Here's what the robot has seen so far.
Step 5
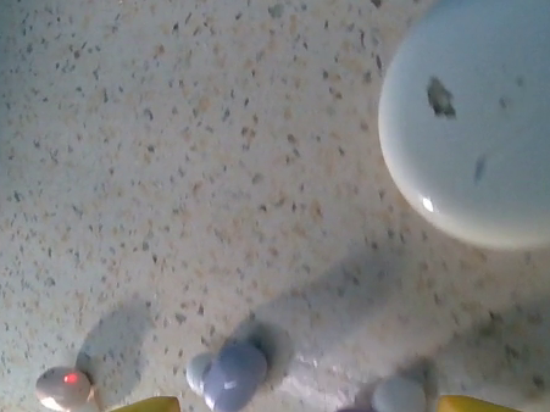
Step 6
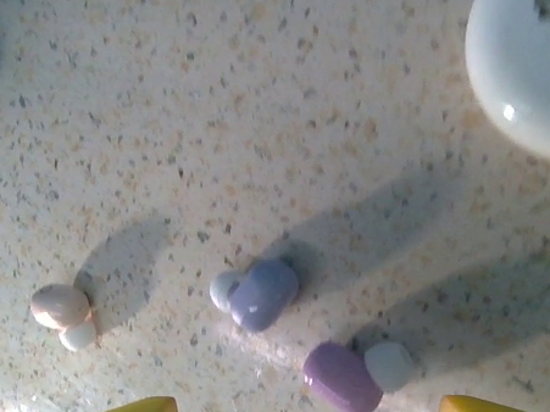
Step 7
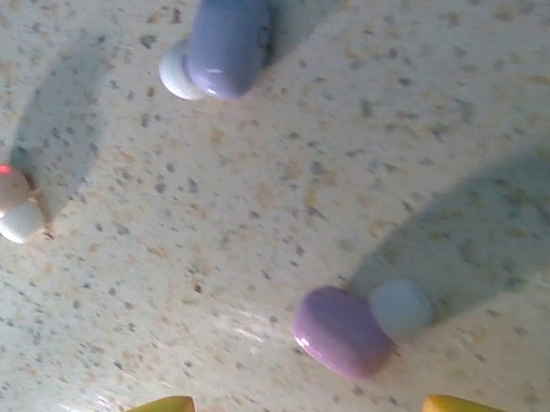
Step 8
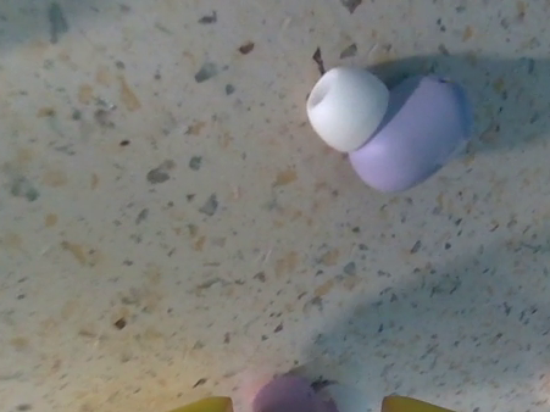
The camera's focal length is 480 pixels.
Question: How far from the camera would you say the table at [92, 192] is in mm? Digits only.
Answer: 72

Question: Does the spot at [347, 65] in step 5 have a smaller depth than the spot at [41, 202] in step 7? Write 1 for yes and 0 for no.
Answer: 1

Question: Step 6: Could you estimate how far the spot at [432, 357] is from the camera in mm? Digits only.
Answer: 115

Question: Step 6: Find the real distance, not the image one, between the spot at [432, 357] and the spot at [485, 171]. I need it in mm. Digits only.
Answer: 48

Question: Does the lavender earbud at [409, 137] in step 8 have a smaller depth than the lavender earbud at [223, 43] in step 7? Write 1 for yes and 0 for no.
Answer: 1

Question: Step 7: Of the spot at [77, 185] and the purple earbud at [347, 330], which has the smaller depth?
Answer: purple earbud at [347, 330]

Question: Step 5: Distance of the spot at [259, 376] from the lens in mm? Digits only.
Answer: 128

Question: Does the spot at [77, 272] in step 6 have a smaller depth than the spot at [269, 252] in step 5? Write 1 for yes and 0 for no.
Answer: 0

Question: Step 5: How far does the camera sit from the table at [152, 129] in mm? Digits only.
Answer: 154

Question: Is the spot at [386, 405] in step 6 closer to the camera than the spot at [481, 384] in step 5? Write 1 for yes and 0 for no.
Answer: 0

